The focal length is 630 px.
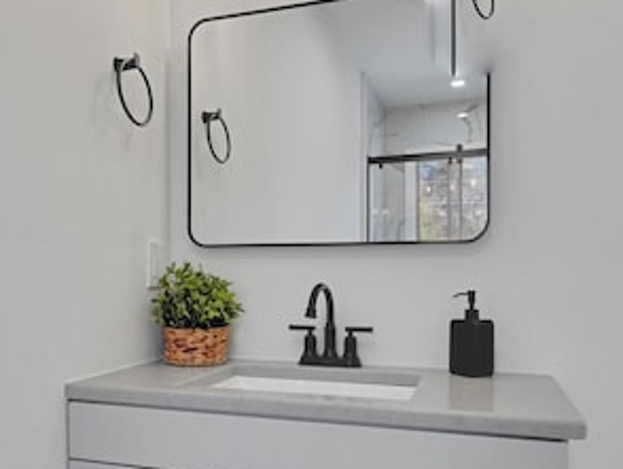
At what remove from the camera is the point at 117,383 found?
1375 millimetres

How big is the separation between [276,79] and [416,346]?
2.80ft

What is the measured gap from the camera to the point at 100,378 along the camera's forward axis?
143 centimetres

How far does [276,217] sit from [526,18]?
811mm

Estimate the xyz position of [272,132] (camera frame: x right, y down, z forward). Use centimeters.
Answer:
(-12, -29, 184)

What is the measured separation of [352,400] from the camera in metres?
1.24

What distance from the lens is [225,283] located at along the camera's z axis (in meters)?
1.76

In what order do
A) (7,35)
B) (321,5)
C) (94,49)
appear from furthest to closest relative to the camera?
(321,5)
(94,49)
(7,35)

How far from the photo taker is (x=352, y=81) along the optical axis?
70.1 inches

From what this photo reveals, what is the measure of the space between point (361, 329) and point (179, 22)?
3.52 ft

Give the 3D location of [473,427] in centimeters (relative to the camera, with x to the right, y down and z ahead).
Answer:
(29, 35, 112)

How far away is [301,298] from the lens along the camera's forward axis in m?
1.78

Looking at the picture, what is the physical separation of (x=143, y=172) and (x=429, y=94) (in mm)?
802

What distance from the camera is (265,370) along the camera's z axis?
5.54ft

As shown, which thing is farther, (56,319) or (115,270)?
(115,270)

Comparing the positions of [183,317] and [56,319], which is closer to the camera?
[56,319]

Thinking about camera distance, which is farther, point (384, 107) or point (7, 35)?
point (384, 107)

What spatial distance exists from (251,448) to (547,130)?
41.8 inches

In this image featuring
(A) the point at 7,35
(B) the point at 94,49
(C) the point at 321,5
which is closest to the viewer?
(A) the point at 7,35

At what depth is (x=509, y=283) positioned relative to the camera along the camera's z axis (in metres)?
1.62

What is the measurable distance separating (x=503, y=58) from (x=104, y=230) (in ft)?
3.60

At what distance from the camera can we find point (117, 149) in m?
1.62

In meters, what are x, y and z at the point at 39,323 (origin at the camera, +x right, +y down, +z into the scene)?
(-0.59, 0.19, 1.28)
